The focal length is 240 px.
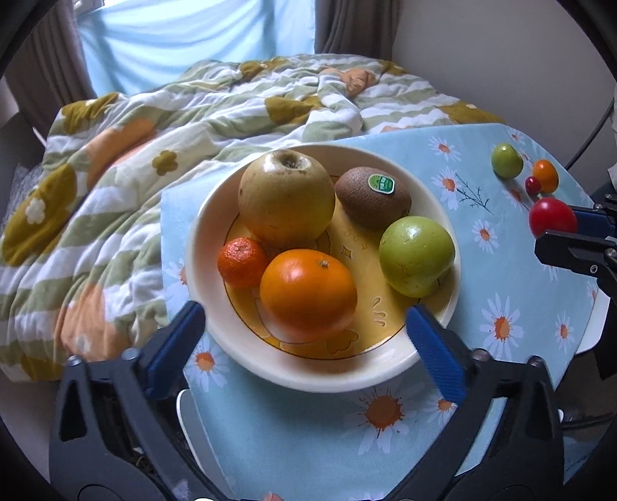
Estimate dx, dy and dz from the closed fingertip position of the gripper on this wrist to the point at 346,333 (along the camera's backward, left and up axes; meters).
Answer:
(-0.020, -0.027, -0.031)

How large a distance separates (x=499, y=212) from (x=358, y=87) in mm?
709

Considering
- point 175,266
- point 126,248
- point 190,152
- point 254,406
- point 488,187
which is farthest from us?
point 190,152

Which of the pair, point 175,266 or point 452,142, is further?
point 452,142

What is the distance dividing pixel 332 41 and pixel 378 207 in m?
1.366

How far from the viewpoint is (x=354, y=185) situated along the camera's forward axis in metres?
0.179

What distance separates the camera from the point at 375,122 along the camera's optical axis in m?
0.614

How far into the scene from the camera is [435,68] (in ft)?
2.758

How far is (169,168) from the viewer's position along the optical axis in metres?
0.482

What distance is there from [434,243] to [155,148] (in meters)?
0.614

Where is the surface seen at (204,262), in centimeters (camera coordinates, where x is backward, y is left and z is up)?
(-15.7, 7.2, -1.8)

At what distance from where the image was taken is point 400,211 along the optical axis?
17.2 centimetres

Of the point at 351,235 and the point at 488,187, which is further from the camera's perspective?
the point at 488,187

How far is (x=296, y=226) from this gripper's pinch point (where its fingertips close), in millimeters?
47

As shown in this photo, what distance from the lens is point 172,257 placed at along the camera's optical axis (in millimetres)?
185

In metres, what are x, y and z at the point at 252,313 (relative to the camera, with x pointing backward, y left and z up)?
(-0.157, 0.037, -0.053)

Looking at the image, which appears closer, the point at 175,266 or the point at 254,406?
the point at 254,406

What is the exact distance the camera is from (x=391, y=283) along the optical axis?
0.147 m

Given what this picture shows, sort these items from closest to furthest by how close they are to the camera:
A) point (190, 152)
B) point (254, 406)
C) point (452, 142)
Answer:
point (254, 406)
point (452, 142)
point (190, 152)

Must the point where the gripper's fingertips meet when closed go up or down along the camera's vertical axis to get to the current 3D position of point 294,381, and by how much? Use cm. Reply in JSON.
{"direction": "down", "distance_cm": 4.3}

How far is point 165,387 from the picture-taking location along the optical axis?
0.062m

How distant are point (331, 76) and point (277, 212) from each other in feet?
2.428

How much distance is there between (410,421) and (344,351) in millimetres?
78

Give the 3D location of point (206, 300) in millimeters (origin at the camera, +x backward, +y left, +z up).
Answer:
(-136, 63, -40)

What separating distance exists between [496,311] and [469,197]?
0.136m

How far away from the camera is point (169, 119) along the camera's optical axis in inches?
22.95

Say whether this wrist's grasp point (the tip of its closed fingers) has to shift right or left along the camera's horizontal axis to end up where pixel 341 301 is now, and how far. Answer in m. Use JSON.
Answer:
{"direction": "right", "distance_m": 0.018}
